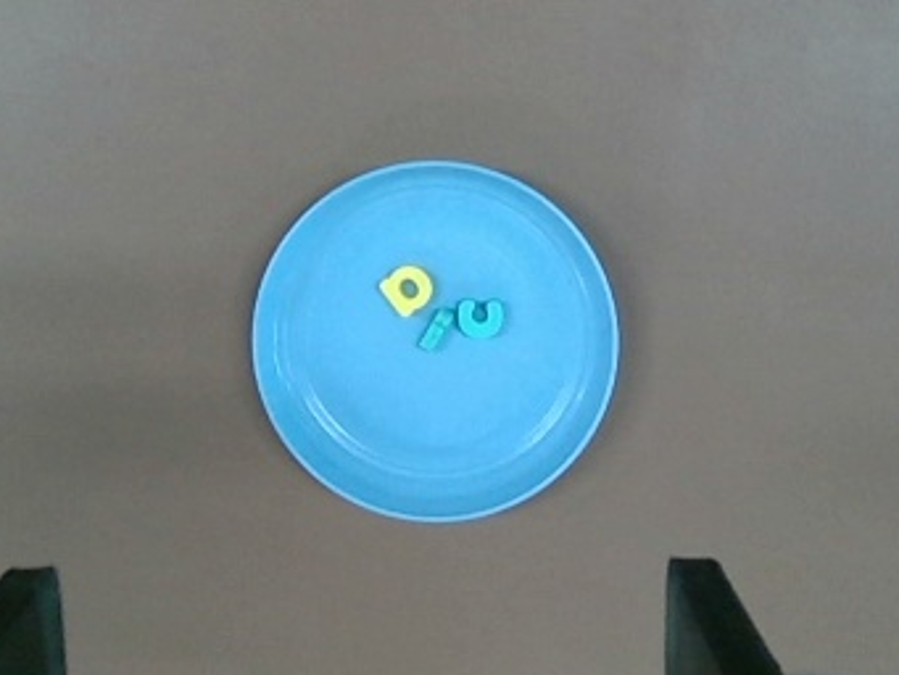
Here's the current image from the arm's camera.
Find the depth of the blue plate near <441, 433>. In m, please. Roughly 0.573 m
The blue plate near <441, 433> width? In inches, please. Roughly 7.8 in
